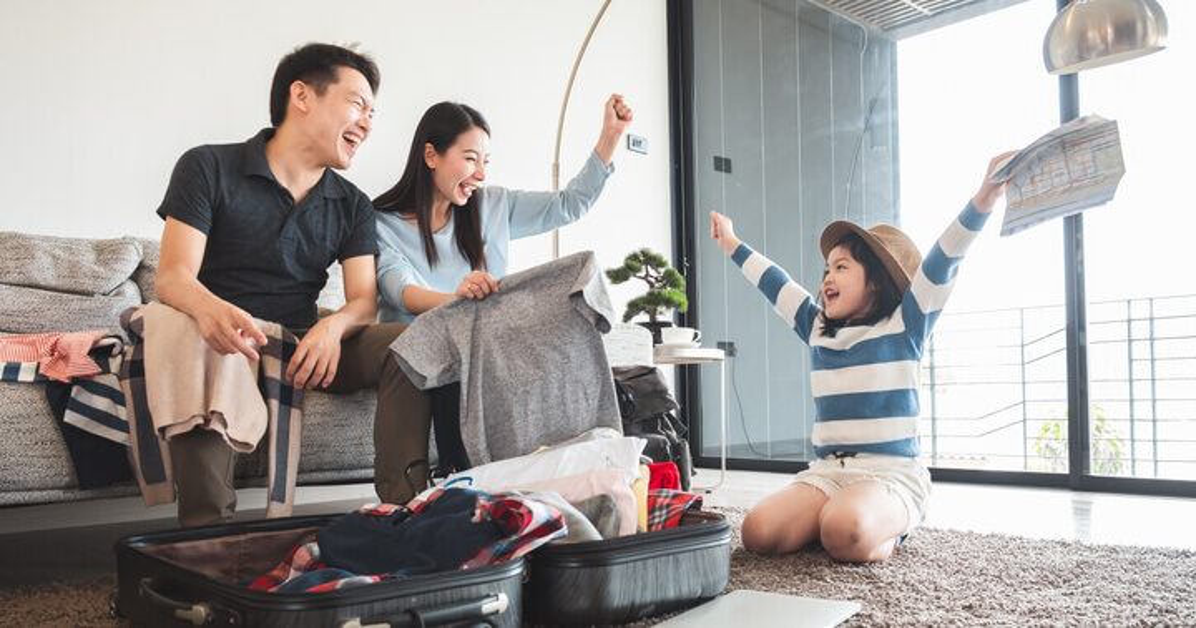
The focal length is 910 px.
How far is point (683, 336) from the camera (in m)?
3.10
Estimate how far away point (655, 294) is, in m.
3.12
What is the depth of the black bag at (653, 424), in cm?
236.7
